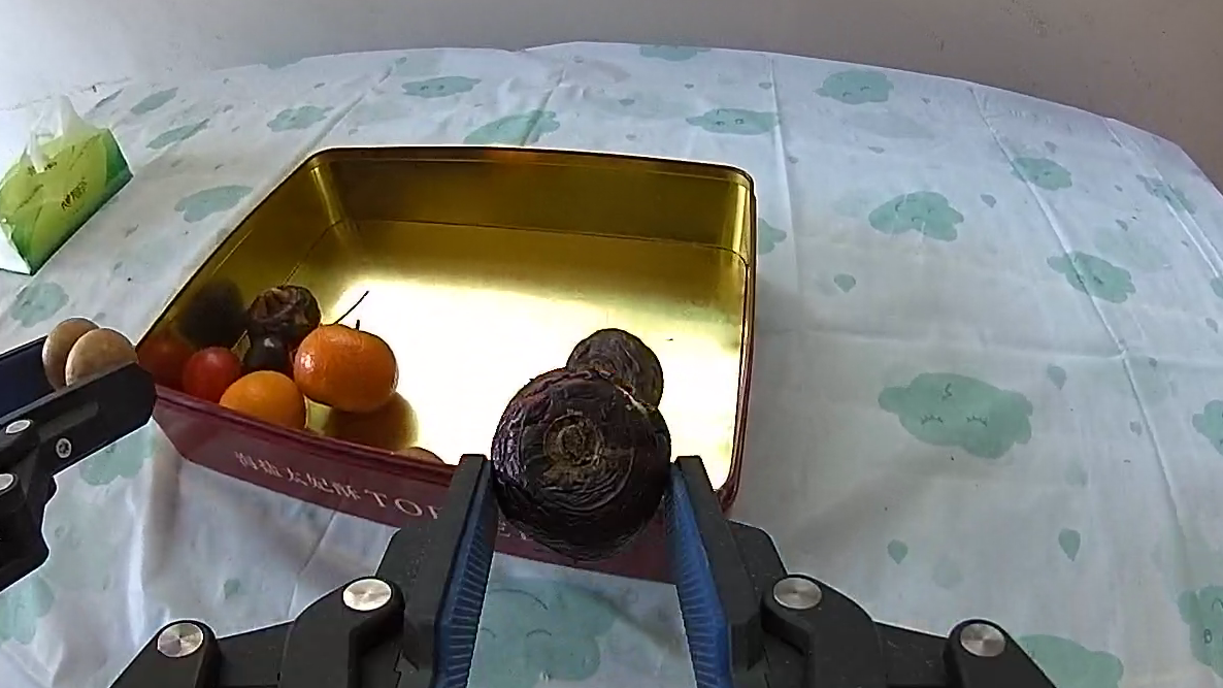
Query: Towing the green tissue pack and the orange at (264, 395) away from the lens together, is the orange at (264, 395) the trailing one?
Result: yes
Query: Sweeping a vertical line from the image's left edge toward its right, would it reach the green tissue pack before the dark shrivelled fruit at (580, 456)?
Result: yes
Query: To carry the green tissue pack over to the dark shrivelled fruit at (580, 456), should the arm head toward the left side of the frame?
Result: no
Query: If the dark shrivelled fruit at (580, 456) gets picked up only if it is not closer to the camera than the green tissue pack, does the dark shrivelled fruit at (580, 456) get picked up?
Result: no
Query: Compared with panning left, does panning the camera right carry less or more chance of the cloud-print cloth at (1044, 395) blocking the middle of the view?
Result: more
Query: Trimming one side off the image so that the cloud-print cloth at (1044, 395) stays in, which side goes, the right or left?
Result: left
